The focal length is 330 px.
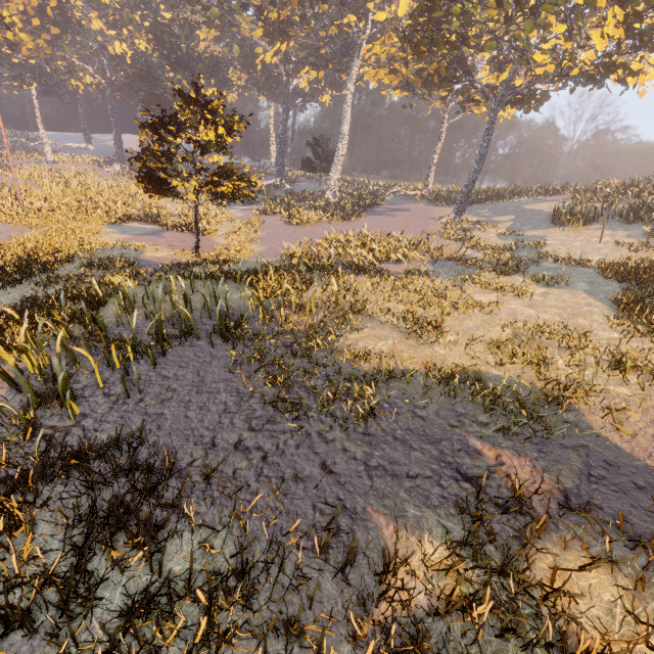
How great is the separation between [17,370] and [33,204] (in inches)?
881

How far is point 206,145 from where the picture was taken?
1402 centimetres

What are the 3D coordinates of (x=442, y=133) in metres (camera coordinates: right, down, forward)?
(12.06, -20.13, 34.00)

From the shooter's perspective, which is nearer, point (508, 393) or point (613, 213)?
point (508, 393)

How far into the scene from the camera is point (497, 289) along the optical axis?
11031mm

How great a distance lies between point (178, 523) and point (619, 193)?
33399mm

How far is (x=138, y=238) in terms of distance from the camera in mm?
18969

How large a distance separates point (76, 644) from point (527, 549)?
4.71 meters

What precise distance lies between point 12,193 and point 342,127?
30.2 metres

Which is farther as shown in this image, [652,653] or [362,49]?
[362,49]

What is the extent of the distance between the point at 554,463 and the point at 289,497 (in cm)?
391

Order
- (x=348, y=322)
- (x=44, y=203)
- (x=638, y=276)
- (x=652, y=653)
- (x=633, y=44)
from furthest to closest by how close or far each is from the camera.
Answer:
(x=44, y=203), (x=633, y=44), (x=638, y=276), (x=348, y=322), (x=652, y=653)

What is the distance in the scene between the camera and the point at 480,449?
16.9 feet

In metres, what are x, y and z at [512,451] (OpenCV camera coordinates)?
(2.89, 1.93, 5.09)

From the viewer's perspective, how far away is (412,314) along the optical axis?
29.8ft

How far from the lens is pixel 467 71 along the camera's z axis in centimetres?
2627

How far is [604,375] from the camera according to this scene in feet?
22.0

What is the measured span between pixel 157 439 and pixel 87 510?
1302mm

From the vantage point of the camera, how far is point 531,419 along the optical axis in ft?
18.5

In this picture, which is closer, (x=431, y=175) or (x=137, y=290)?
(x=137, y=290)

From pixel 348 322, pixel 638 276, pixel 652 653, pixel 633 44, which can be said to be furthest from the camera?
pixel 633 44

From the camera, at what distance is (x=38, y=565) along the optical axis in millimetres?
3543

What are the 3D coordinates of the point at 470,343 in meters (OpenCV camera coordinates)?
(3.42, 0.40, 7.78)
